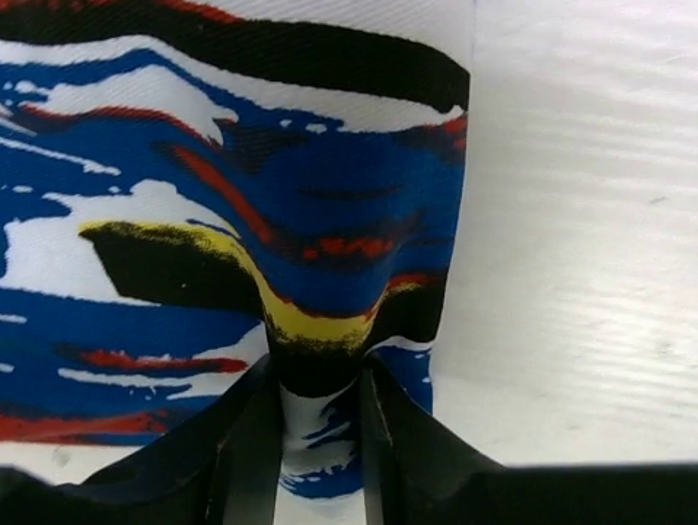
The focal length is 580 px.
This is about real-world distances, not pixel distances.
Measure the straight-line distance from pixel 411,40 to pixel 615,371.
My estimate is 9.3 cm.
Camera distance of pixel 277,161?
Roughly 11.5 cm.
Give me the range from the camera to pixel 503,31.
Approximately 11.9 cm.
Are the camera and pixel 564,266 separated by more than 8 cm?
yes
Any idea how far pixel 564,266 is from pixel 277,161?
Looks like 7.0 cm.
Who's closer to the camera, pixel 182,465 or pixel 174,143?
The nearer one is pixel 182,465.
